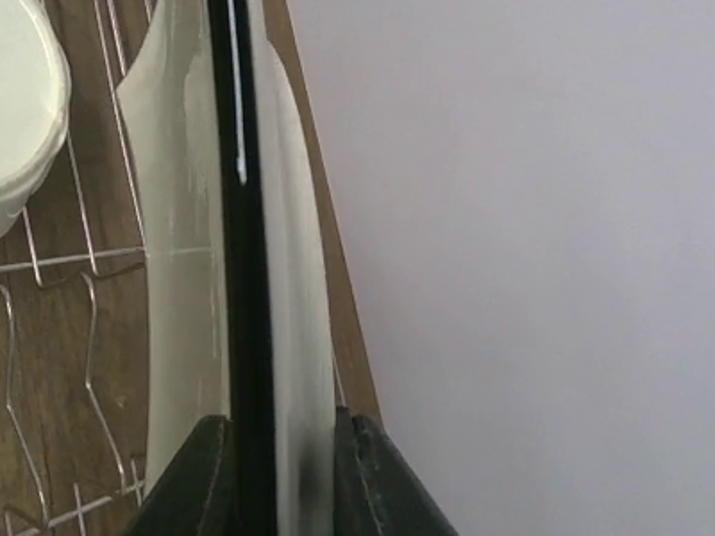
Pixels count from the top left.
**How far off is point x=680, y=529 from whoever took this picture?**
40.4 centimeters

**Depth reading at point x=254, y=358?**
7.4 centimeters

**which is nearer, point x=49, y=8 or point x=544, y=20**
point x=49, y=8

